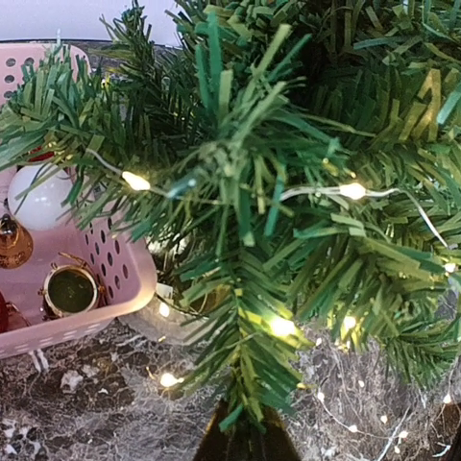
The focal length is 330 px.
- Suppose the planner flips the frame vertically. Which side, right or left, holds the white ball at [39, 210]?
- left
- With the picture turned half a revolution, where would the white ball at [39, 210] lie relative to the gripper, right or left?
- right
